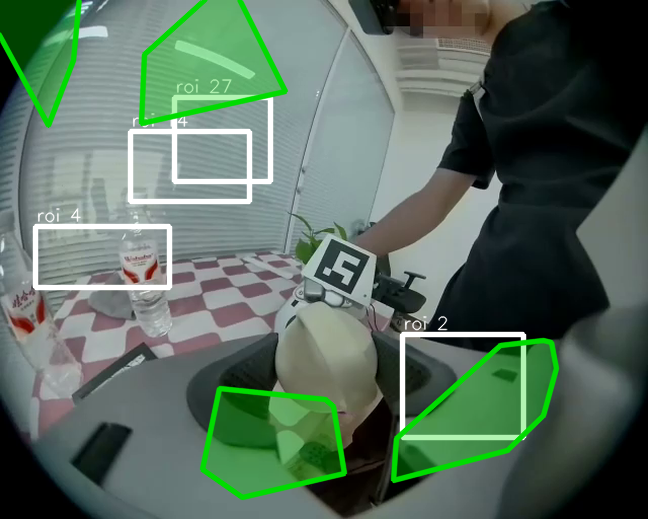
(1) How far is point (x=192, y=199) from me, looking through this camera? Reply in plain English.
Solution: Roughly 40.7 centimetres from the viewpoint.
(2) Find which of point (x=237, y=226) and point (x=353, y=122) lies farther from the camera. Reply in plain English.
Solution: The farther one is point (x=353, y=122).
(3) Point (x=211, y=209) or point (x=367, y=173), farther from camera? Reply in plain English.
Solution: That's point (x=367, y=173).
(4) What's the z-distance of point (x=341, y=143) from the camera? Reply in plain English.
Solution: It's roughly 86.6 centimetres from the lens.
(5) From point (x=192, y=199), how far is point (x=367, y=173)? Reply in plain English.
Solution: It comes to 133.3 centimetres.
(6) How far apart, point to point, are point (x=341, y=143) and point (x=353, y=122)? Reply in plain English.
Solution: Around 23.6 centimetres, point to point.
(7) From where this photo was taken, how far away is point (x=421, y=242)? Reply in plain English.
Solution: That's 146.4 centimetres.
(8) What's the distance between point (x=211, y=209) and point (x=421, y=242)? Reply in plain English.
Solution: Close to 175.2 centimetres.
